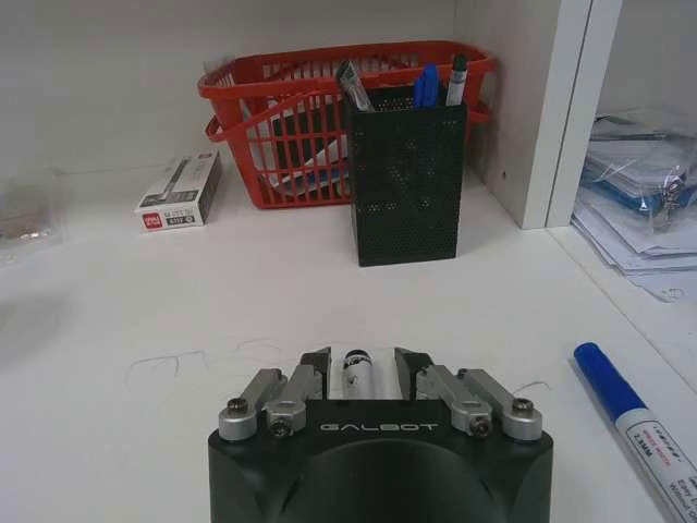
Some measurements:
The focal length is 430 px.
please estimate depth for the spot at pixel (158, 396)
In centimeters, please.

22.7 cm.

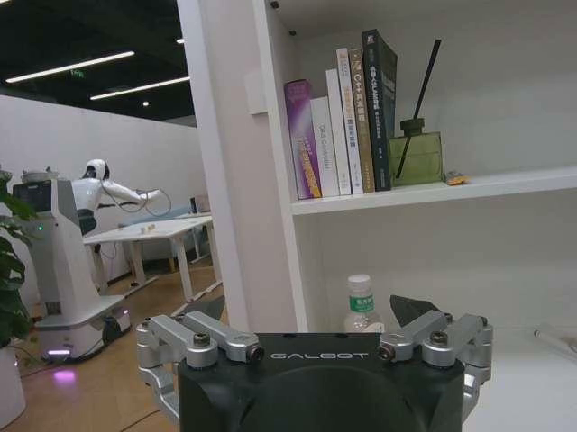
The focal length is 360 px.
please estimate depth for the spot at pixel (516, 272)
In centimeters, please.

75.0 cm.

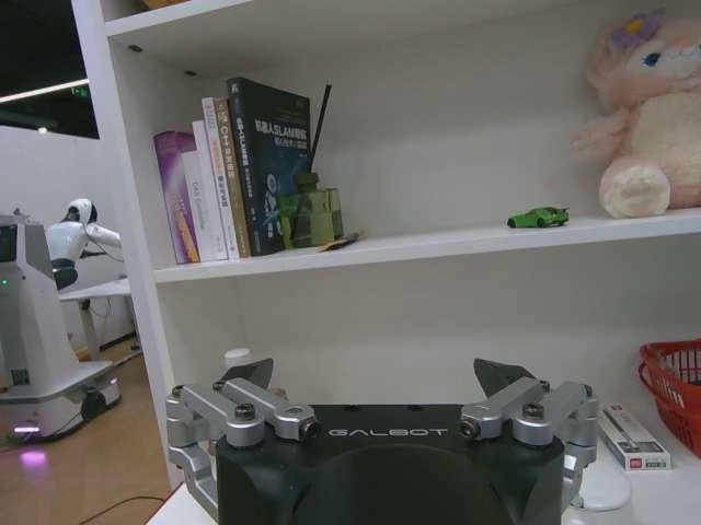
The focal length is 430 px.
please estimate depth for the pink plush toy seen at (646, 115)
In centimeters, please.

57.6 cm.

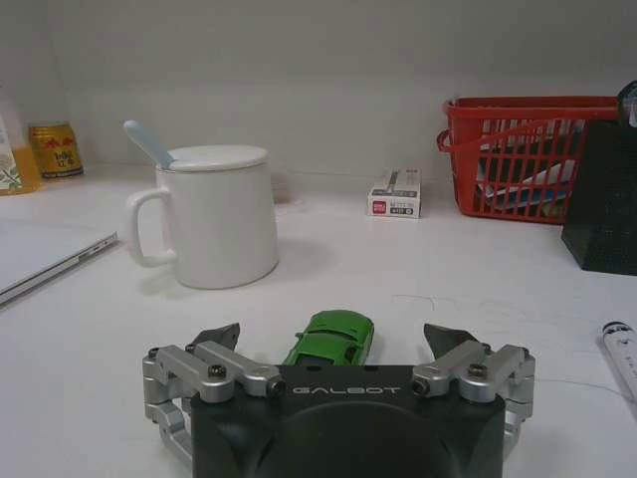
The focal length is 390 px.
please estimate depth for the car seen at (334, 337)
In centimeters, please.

19.8 cm.

